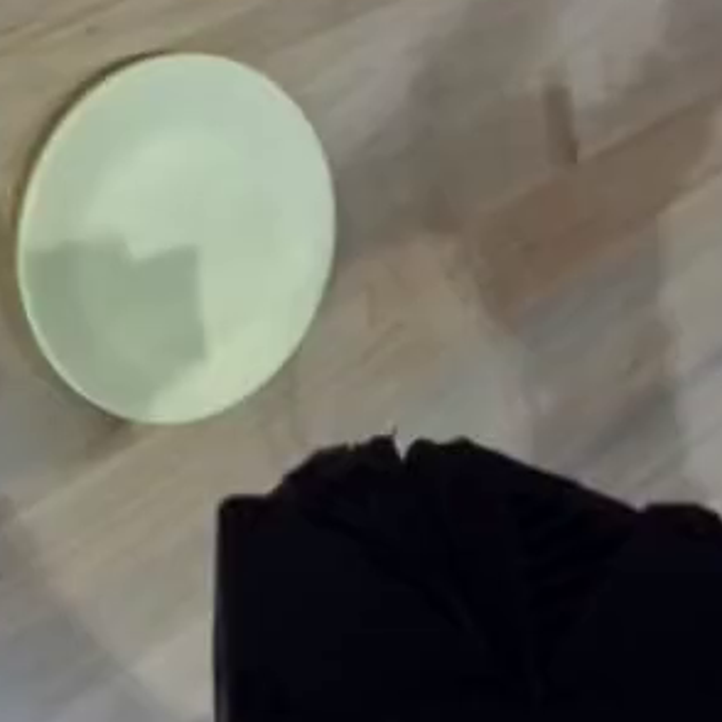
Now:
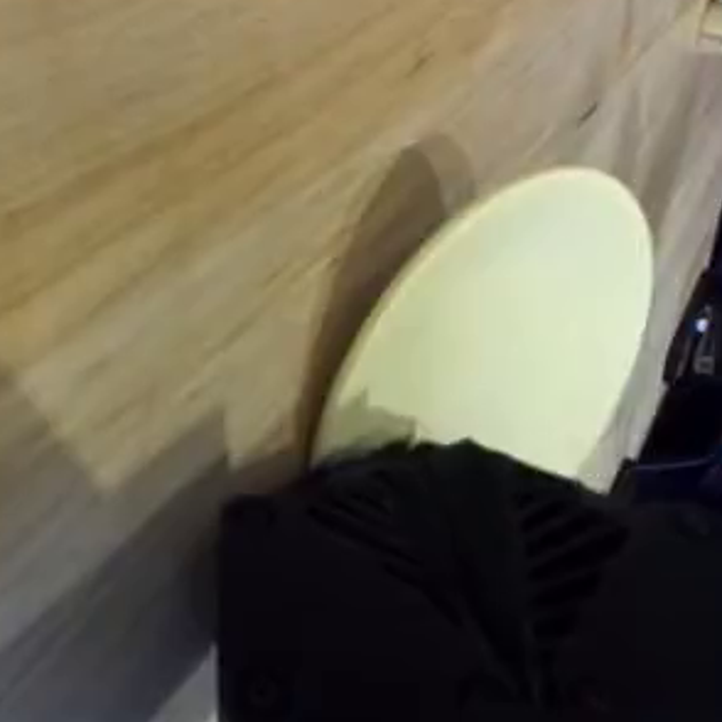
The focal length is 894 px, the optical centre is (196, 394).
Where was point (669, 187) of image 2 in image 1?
out of view
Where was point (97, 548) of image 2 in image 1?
out of view
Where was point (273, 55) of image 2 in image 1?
out of view
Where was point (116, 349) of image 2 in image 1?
out of view
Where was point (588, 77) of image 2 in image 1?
out of view
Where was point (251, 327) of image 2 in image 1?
out of view
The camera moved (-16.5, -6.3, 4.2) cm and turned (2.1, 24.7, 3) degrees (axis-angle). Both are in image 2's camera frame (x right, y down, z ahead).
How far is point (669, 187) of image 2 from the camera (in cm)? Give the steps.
In image 1: out of view, so can't triangulate
Estimated depth ≈ 56.1 cm
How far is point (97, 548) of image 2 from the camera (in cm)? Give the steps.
In image 1: out of view, so can't triangulate
Estimated depth ≈ 13.3 cm
